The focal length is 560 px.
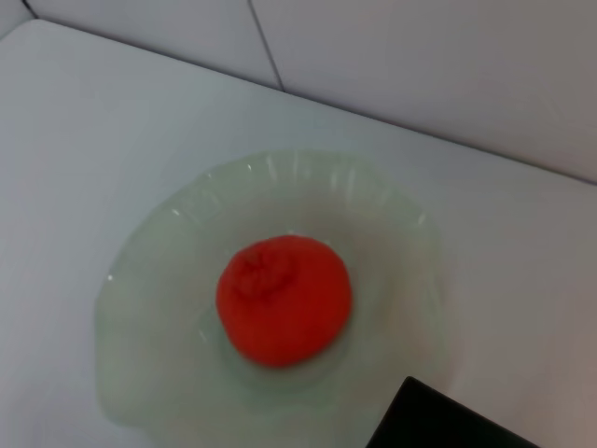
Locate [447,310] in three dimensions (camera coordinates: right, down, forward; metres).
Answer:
(0.088, 0.053, 0.352)

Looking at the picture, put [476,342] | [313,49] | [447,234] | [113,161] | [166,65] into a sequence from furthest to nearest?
[166,65] > [113,161] > [313,49] > [447,234] > [476,342]

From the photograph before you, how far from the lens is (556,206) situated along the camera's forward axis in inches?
14.77

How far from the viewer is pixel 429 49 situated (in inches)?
14.87

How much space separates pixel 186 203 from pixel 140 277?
5.8cm

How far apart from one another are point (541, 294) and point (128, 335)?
0.830 ft

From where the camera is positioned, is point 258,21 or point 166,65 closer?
point 258,21

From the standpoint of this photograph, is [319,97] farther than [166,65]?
No

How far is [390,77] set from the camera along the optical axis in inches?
16.65

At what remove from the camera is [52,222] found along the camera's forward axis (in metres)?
0.493

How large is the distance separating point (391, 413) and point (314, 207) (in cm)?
20.1

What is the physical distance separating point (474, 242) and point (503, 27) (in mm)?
134

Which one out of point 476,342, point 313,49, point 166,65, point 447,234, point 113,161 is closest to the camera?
point 476,342

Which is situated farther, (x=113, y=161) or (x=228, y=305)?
(x=113, y=161)

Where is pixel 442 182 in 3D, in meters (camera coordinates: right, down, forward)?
(0.100, -0.031, 0.409)

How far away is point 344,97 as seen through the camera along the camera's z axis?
47.7 centimetres

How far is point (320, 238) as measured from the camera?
40.2cm

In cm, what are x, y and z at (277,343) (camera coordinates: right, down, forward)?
(-1.6, 6.9, 33.0)

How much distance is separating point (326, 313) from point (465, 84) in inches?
7.21

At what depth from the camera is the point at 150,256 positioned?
0.376m

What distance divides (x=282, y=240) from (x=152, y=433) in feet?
0.483

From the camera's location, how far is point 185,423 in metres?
0.355

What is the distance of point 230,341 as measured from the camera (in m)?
0.357
